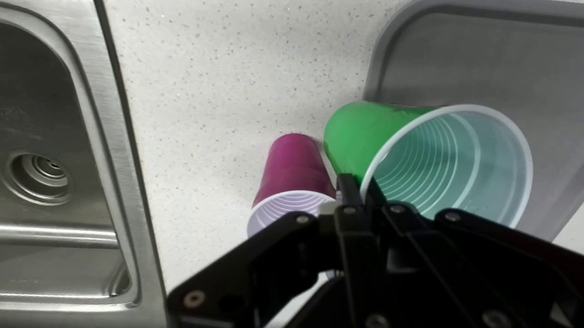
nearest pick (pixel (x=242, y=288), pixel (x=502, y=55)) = Pixel (x=242, y=288)
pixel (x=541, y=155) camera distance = 39cm
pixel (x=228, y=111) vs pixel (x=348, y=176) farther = Pixel (x=228, y=111)
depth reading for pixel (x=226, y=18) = 30cm
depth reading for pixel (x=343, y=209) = 13cm
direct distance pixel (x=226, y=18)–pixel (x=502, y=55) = 26cm
